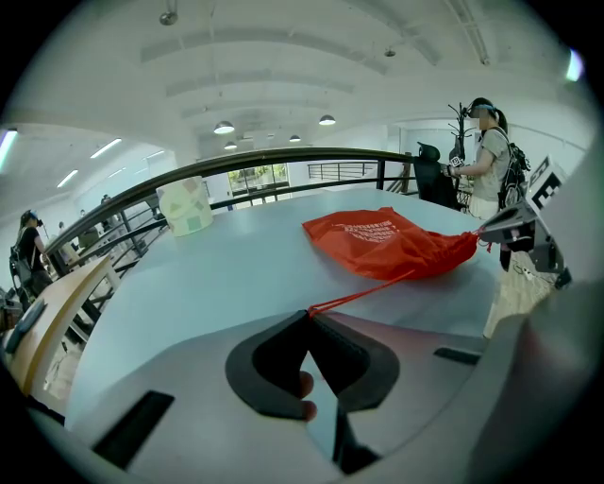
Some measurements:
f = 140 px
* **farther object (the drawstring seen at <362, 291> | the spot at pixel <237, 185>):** the spot at pixel <237, 185>
